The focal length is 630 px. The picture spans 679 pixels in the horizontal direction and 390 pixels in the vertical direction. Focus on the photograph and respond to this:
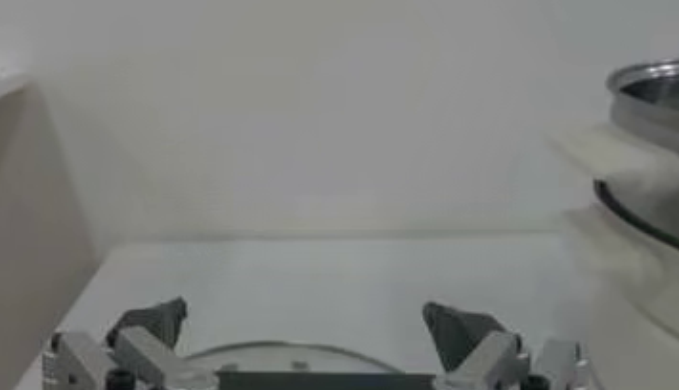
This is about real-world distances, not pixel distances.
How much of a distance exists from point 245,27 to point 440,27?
0.204 m

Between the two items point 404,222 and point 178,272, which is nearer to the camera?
point 178,272

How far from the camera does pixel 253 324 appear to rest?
1.841 feet

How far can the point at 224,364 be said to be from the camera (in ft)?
1.654

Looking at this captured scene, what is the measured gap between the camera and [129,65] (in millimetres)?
661

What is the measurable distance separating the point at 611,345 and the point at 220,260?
383mm

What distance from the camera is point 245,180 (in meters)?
0.704

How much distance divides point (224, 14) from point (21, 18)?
0.728 ft

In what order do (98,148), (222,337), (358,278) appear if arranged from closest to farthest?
(222,337)
(358,278)
(98,148)

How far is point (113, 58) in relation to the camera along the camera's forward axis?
2.160 ft

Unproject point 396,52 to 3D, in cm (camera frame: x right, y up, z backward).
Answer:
(5.9, 15.0, -66.3)

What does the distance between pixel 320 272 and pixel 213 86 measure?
229 millimetres

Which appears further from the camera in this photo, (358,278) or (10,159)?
(10,159)

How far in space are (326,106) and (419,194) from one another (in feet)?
0.473

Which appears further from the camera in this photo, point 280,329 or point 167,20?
point 167,20

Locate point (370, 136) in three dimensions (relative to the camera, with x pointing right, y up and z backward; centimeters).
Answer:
(3.2, 6.4, -69.1)

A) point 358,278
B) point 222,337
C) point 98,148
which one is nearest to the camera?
point 222,337

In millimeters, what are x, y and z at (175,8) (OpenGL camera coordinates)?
(-174, 197, -643)

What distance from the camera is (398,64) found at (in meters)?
0.667

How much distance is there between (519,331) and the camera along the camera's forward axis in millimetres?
550

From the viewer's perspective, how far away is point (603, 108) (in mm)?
688

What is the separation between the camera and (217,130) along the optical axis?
2.251 feet

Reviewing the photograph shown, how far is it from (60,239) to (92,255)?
0.140 ft
